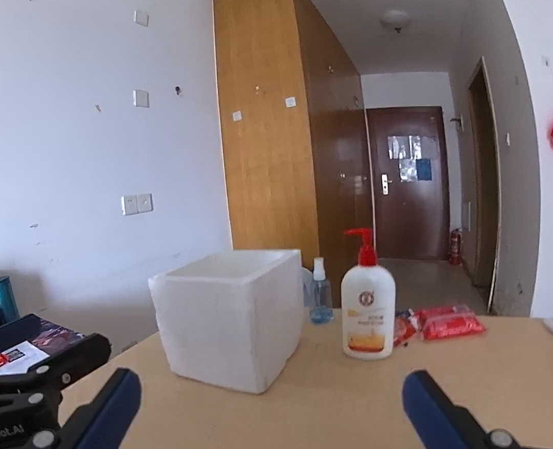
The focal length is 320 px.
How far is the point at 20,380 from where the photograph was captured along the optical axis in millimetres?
92

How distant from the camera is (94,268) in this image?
3.628 feet

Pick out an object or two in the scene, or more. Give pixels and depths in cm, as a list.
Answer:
- packets [450, 326]: 45.2 cm
- small blue spray bottle [320, 293]: 58.1 cm

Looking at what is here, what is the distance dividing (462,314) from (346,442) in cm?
33.4

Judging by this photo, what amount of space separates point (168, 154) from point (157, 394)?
1.365 metres

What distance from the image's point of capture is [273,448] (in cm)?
26.8

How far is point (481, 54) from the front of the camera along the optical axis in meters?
1.782

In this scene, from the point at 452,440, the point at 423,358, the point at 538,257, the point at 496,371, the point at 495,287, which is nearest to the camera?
the point at 452,440

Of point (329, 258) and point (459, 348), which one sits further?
point (329, 258)

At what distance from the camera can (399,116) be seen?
3.755 m

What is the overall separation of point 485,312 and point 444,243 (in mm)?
1767

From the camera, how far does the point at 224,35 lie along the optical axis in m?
1.856

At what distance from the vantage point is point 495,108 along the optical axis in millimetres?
1774

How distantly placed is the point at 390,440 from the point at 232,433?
0.587 ft

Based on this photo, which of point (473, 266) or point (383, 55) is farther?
point (383, 55)

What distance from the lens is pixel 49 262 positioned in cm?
92.1

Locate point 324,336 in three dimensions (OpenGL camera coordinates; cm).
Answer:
(8.5, -19.6, -52.8)

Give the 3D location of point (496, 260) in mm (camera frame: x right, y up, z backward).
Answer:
(1665, -192, -1960)
